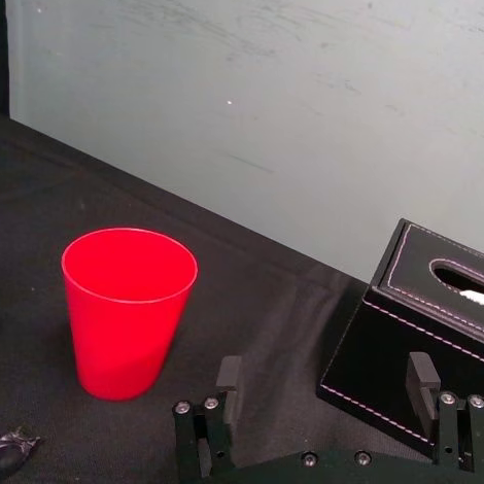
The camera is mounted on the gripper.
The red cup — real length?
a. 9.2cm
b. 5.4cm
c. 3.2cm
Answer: a.
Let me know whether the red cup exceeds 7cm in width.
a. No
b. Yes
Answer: a.
